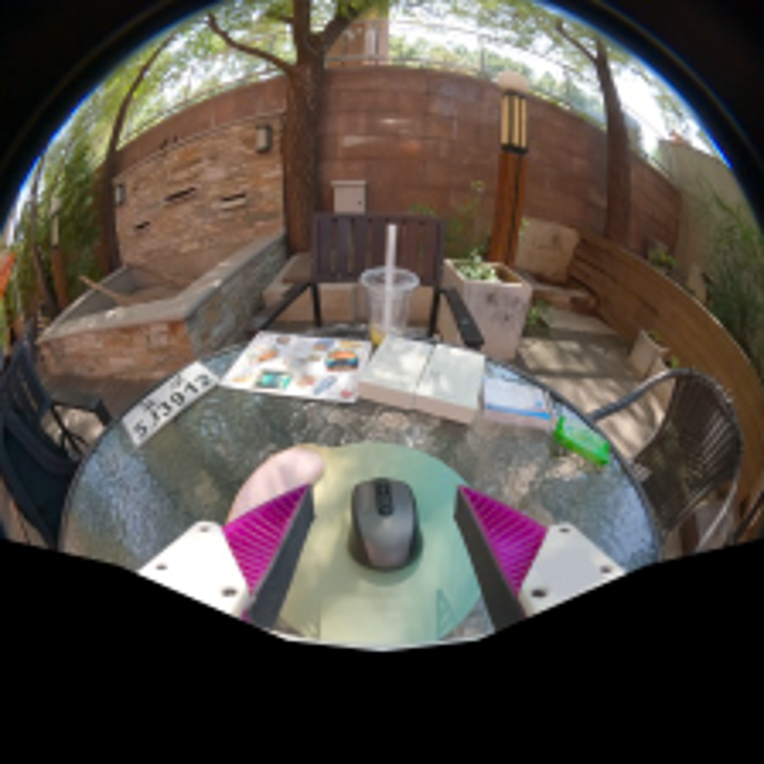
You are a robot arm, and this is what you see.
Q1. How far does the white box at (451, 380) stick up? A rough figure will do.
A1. 1 inch

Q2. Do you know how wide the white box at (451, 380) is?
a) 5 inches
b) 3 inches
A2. b

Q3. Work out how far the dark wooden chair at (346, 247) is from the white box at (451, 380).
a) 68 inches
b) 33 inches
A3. b

